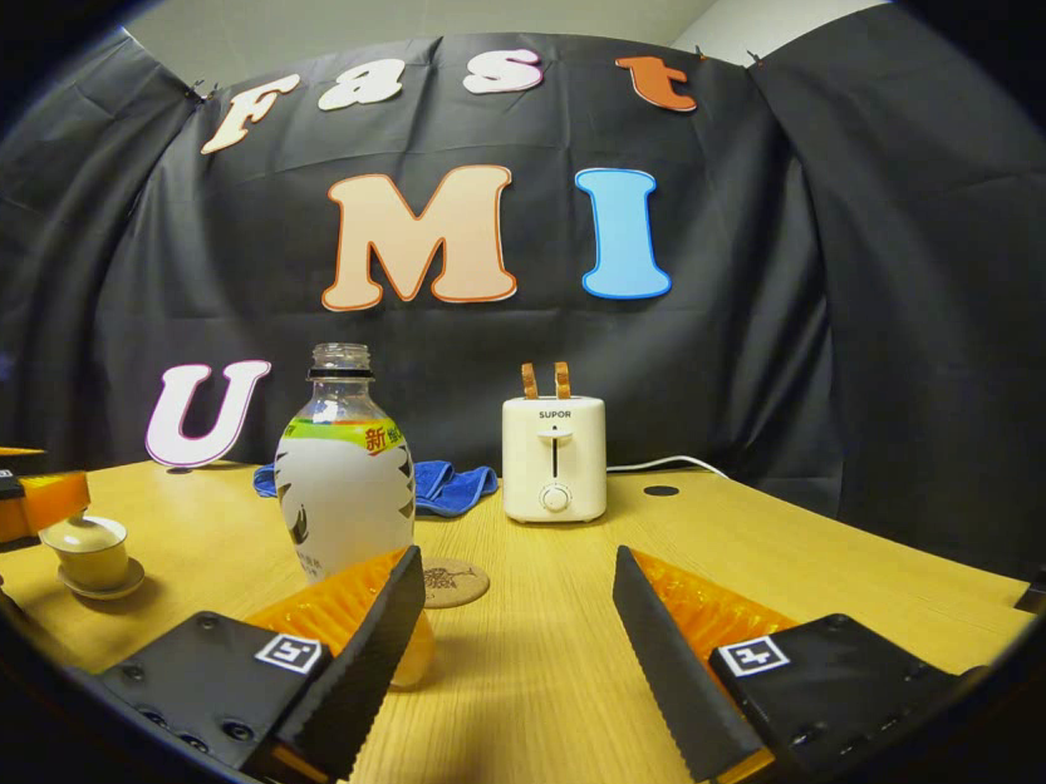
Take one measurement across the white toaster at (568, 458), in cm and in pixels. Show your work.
True size ≈ 12.8 cm
Edges: (502, 460), (606, 457)
Size in the image = √((606 - 502)² + (460 - 457)²) = 104 px
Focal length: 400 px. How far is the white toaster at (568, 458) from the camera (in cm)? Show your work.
Depth = focal length × true size / size in the image = 400 × 12.8 / 104 = 49.2 cm
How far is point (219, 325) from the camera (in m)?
0.754
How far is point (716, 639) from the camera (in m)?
0.076
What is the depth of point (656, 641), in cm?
8.6
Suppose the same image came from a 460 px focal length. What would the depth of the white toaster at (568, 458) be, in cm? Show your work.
Depth = focal length × true size / size in the image = 460 × 12.8 / 104 = 56.6 cm
